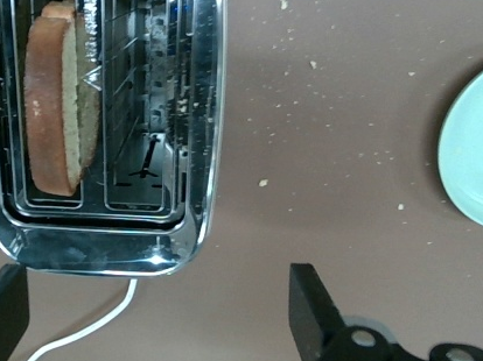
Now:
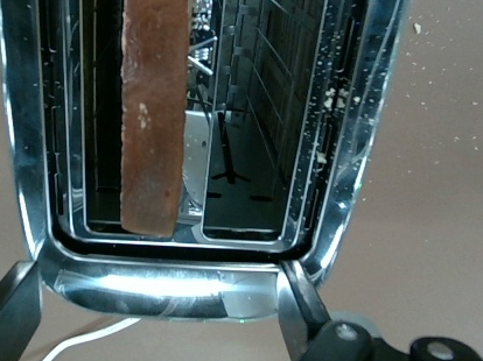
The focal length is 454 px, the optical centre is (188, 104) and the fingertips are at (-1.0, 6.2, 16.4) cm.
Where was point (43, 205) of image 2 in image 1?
out of view
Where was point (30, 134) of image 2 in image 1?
out of view
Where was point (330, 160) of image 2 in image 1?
[188, 148]
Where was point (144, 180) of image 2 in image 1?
[41, 149]
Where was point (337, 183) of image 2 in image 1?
[193, 164]
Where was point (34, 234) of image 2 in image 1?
out of view
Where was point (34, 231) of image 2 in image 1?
out of view
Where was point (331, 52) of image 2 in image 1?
[176, 74]
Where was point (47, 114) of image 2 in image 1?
out of view
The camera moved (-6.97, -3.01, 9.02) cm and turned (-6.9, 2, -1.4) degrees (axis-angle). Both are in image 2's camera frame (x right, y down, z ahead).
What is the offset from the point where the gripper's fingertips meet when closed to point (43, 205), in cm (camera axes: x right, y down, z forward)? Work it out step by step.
Match in image 1: out of view, so can't triangulate
Estimated depth ≈ 19.4 cm
Right of the camera = (x - centre x) * depth / focal length = (43 - 188) * 19.4 / 454 = -6.2 cm
Down from the camera = (y - centre y) * depth / focal length = (205 - 104) * 19.4 / 454 = 4.3 cm
Offset = (right, down, depth) - fingertips = (-6.2, 4.3, 19.4) - (-1.0, 6.2, 16.4) = (-5.2, -1.9, 3.0) cm
Between the fingers? no
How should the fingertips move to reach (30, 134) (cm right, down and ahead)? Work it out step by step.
Match in image 1: out of view, so can't triangulate
Estimated depth ≈ 18.2 cm
Right of the camera = (x - centre x) * depth / focal length = (30 - 188) * 18.2 / 454 = -6.3 cm
Down from the camera = (y - centre y) * depth / focal length = (134 - 104) * 18.2 / 454 = 1.2 cm
Offset = (right, down, depth) - fingertips = (-6.3, 1.2, 18.2) - (-1.0, 6.2, 16.4) = (-5.3, -5.0, 1.8) cm
Between the fingers? no
